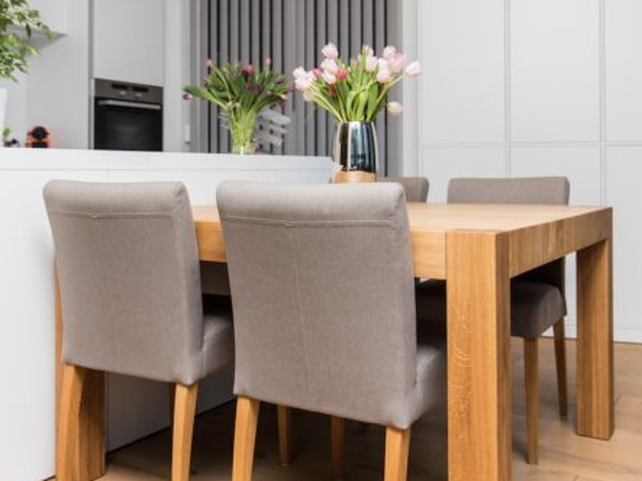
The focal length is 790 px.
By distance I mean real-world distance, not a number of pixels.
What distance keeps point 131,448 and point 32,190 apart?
34.1 inches

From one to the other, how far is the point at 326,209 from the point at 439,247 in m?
0.24

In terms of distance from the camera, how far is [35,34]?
4.65 meters

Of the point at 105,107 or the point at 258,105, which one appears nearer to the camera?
the point at 258,105

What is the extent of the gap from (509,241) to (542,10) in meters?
2.94

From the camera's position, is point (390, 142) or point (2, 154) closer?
point (2, 154)

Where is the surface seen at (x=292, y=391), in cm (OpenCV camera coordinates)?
(-6, 31, 163)

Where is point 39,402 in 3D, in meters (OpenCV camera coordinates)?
(-0.75, 0.43, 2.05)

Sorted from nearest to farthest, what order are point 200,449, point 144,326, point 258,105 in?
point 144,326
point 200,449
point 258,105

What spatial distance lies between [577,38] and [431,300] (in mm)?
2201

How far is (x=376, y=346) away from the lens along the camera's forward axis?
4.97 feet

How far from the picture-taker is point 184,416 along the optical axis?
1791 mm

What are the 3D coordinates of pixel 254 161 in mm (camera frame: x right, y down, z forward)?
(-245, -288, 2887)

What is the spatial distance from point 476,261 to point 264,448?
3.89 ft

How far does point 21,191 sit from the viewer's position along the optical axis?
2.00 meters

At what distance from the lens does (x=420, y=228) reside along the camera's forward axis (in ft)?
5.31

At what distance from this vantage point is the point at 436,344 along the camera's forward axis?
1722 mm

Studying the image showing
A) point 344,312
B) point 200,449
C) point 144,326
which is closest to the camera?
point 344,312

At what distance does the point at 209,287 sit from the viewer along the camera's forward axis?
2.38 metres

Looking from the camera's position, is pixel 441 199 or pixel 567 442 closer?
pixel 567 442

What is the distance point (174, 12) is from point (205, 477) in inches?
151

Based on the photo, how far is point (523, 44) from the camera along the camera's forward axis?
421cm

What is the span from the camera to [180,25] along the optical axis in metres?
5.27
